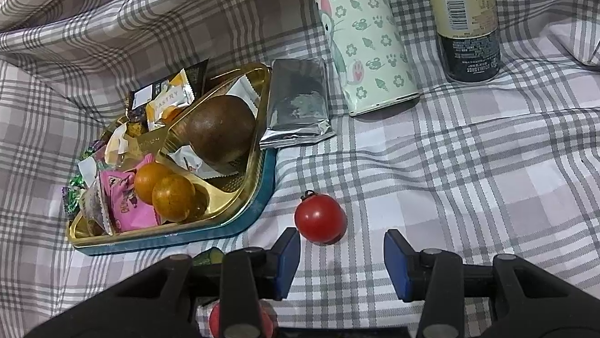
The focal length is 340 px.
[request] If the photo were rotated 90 degrees clockwise, would the brown fruit @ (220, 135) appear below or above the patterned flask?
[reply] above
[request] Viewing this photo upside down, on which side of the brown fruit @ (220, 135) does the small tomato @ (320, 217) appear: left or right?
[reply] left
